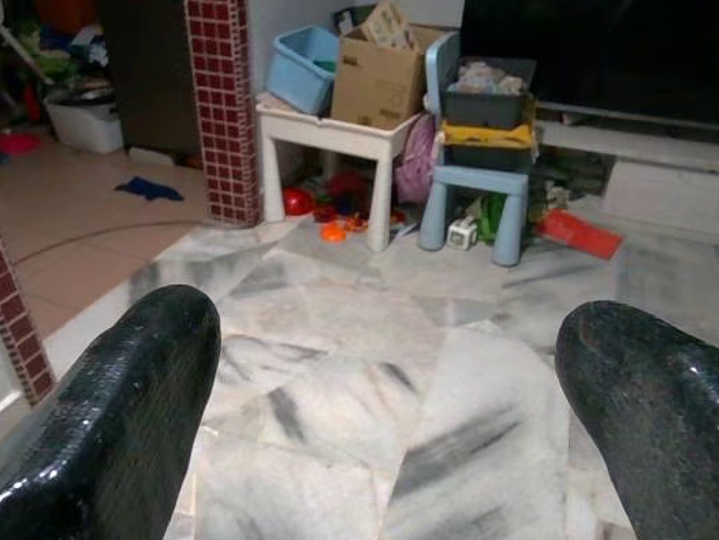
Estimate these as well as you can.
Distance of pixel (305, 414) from the lens?
[a] 121.4 centimeters
[b] 256.6 centimeters
Answer: [a] 121.4 centimeters
Distance of pixel (250, 539) from the lens?
[a] 47.9 centimeters
[b] 97.3 centimeters
Answer: [b] 97.3 centimeters
Distance of pixel (279, 383) from the lens?
[a] 67.6 centimeters
[b] 129.0 centimeters
Answer: [b] 129.0 centimeters
Distance of pixel (473, 439) from the lens?
[a] 220.2 centimeters
[b] 118.3 centimeters
Answer: [b] 118.3 centimeters
